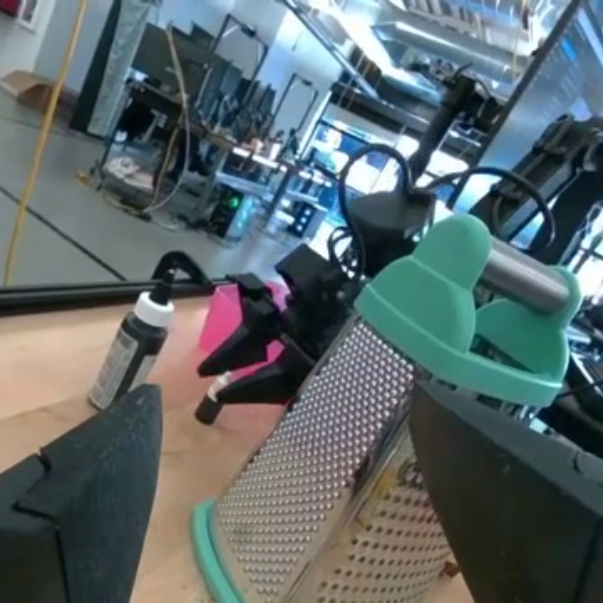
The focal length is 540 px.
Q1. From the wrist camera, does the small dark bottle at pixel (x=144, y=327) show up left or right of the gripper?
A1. left

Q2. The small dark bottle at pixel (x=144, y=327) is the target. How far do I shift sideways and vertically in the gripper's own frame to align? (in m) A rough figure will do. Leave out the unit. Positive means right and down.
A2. [-0.07, 0.09]

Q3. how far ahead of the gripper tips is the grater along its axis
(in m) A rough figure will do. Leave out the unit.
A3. 0.12

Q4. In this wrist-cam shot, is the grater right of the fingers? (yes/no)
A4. yes

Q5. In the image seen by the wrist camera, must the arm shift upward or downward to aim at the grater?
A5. down

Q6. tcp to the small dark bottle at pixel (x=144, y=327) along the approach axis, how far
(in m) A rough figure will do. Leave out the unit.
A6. 0.26

